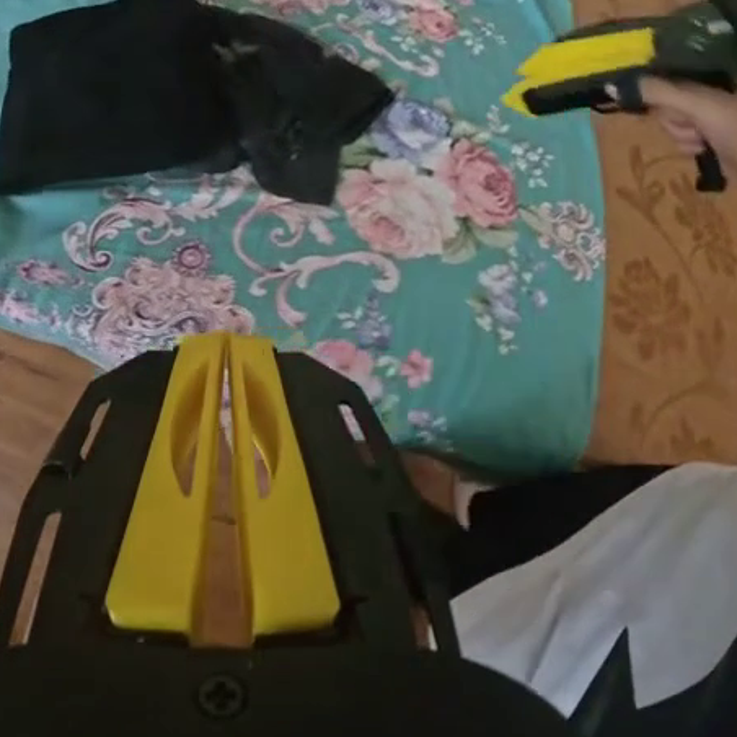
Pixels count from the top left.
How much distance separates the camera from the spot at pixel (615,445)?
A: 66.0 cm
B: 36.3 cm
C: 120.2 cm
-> A
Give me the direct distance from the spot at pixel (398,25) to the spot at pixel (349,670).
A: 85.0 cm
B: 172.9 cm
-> A
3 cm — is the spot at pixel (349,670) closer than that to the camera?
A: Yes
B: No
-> B
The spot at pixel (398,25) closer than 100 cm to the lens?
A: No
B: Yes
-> B
